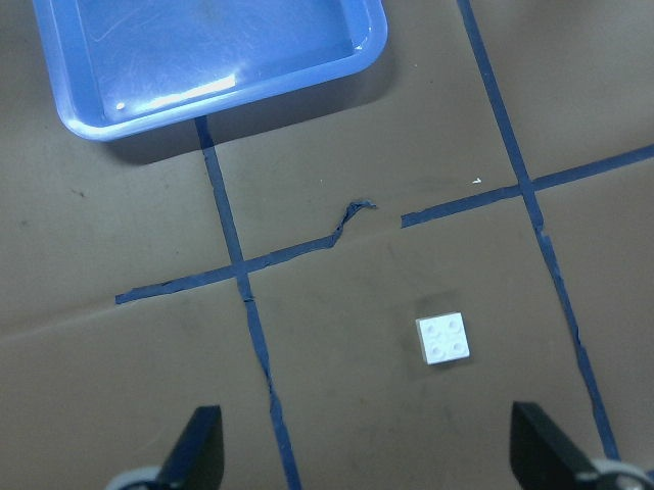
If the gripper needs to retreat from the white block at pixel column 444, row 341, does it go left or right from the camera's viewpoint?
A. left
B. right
A
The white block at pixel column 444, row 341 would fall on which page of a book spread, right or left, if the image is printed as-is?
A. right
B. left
A
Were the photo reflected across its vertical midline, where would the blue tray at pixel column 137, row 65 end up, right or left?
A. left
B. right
B
